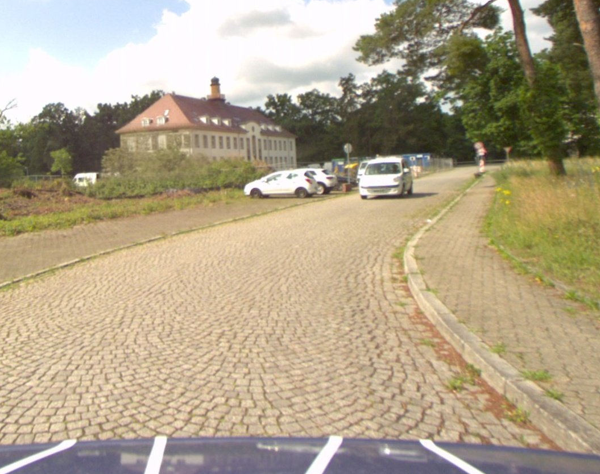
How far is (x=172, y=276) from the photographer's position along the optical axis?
847 centimetres

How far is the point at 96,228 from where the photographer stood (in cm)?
1622

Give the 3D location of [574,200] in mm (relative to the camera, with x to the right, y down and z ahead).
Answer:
(5411, -862, 12745)

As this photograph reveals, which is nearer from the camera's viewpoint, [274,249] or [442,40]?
[274,249]

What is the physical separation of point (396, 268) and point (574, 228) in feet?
9.14

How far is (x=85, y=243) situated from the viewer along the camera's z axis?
42.2ft

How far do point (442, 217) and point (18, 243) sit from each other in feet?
40.5

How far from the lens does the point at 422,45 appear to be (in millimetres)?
28414

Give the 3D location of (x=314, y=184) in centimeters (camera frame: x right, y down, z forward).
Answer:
(47, -280, 2844)

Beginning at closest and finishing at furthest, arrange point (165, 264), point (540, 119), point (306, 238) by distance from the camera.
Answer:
point (165, 264), point (306, 238), point (540, 119)

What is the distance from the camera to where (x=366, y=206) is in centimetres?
2173

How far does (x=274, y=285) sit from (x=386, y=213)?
11187 millimetres

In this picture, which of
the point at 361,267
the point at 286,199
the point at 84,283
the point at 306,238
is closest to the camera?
the point at 84,283

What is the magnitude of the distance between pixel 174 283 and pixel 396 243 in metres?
5.65

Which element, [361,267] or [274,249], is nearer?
[361,267]

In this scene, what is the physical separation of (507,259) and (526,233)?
1.86 m

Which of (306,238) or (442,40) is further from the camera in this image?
(442,40)

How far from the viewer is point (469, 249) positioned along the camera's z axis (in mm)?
10402

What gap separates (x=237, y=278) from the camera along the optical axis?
8271mm

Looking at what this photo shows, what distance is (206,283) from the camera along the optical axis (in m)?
7.94

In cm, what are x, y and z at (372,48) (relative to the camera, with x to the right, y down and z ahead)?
(336, -956, 2724)

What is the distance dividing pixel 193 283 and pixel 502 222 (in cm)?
748

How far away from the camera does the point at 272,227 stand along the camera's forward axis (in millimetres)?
15545
